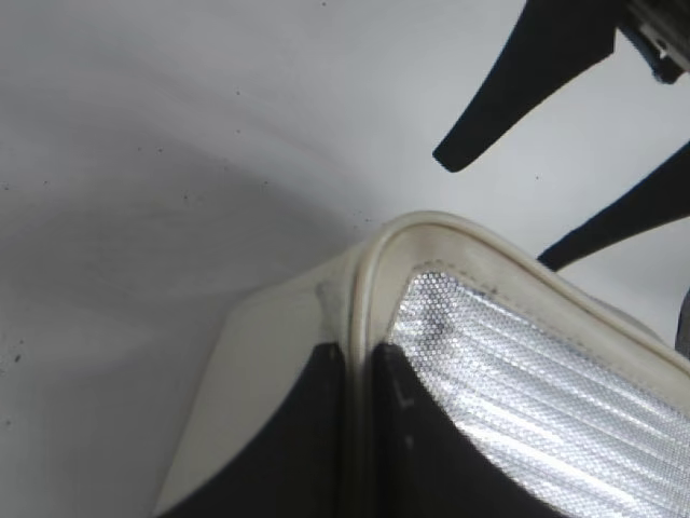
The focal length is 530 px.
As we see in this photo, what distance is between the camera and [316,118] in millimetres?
286

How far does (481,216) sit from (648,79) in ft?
0.618

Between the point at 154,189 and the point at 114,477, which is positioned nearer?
the point at 114,477

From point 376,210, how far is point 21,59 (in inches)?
7.12

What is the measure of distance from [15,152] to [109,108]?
0.143 feet

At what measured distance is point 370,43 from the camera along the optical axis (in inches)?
12.13

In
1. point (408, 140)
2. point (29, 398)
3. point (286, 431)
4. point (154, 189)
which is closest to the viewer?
point (286, 431)

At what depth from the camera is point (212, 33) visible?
10.78 inches

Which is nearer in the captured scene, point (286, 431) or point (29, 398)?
point (286, 431)

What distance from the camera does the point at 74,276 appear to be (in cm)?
22.9

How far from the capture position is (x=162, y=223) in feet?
0.810

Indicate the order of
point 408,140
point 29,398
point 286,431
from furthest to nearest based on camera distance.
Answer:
point 408,140, point 29,398, point 286,431

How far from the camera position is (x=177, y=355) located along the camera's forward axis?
23.8 centimetres

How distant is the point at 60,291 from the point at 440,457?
0.202m

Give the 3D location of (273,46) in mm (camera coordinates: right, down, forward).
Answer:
(-38, -104, 285)

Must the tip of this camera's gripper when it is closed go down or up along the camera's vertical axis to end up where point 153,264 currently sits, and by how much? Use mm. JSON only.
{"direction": "up", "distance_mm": 25}

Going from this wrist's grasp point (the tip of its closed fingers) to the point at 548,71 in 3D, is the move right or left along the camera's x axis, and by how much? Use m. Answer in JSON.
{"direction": "right", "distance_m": 0.056}

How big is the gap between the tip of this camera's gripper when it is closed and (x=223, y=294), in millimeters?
144

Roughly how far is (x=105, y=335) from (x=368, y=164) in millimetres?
155

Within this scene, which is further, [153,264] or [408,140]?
[408,140]

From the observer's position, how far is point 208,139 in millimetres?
262

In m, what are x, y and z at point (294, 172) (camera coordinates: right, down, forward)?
(-0.026, -0.036, 0.276)

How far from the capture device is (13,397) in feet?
0.699

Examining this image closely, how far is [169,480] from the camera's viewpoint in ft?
0.736

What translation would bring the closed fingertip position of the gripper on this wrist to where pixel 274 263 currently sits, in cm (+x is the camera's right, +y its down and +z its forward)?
(-3.8, -2.4, 14.3)

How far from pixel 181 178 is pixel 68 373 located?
0.098 meters

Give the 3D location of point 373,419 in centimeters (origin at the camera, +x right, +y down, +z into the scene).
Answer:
(0.6, 3.5, 10.4)
